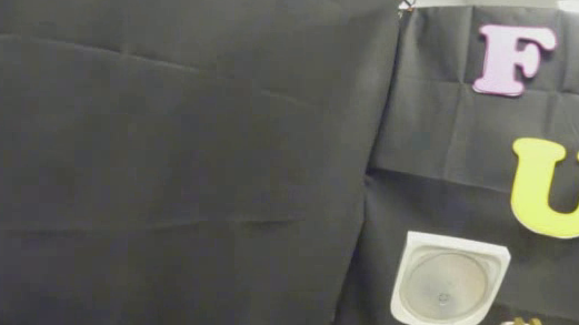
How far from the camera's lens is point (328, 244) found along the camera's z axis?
1.276 metres

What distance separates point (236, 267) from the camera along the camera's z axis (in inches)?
40.78

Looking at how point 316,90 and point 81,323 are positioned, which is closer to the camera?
point 81,323

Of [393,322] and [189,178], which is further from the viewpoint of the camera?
[393,322]

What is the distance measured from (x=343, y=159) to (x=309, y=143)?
0.181 meters

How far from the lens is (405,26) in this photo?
1.512 m

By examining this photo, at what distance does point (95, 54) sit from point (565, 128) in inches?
54.91

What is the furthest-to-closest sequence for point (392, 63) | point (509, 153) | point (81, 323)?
point (392, 63) > point (509, 153) > point (81, 323)

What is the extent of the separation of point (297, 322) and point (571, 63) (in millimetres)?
1495

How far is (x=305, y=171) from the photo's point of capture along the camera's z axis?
3.915 feet

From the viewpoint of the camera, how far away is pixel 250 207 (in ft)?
3.489

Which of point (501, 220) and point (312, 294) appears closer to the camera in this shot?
point (501, 220)

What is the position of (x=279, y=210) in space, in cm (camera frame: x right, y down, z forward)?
(-3.4, 17.3, 113.6)

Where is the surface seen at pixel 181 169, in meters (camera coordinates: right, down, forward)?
(-0.288, 0.014, 0.917)

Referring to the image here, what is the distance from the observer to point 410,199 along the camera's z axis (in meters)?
1.241

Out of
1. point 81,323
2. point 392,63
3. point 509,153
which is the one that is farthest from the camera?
point 392,63

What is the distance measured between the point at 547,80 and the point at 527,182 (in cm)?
44.6

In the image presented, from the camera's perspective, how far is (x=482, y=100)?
1153mm

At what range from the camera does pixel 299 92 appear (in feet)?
3.807

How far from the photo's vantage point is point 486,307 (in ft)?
2.224

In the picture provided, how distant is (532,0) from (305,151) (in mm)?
2972

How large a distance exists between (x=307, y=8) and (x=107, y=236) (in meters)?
1.021

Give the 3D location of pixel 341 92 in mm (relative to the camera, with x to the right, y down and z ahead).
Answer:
(185, -296, 1284)
